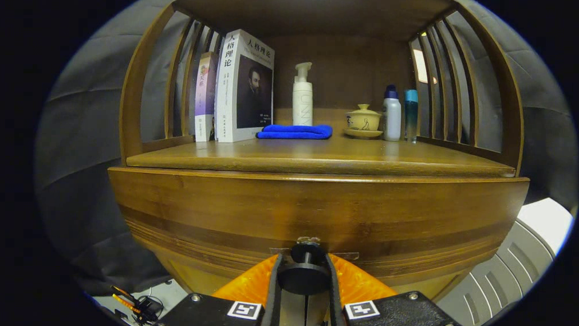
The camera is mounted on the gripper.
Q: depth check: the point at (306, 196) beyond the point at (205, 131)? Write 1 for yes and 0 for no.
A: 0
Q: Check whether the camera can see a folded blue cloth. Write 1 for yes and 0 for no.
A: 1
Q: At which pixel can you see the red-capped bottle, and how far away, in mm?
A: I can't answer that: there isn't a red-capped bottle in the photo.
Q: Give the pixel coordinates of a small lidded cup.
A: (363, 118)
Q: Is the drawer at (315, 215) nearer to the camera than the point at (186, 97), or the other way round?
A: the drawer at (315, 215)
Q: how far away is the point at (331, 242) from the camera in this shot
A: 139 millimetres
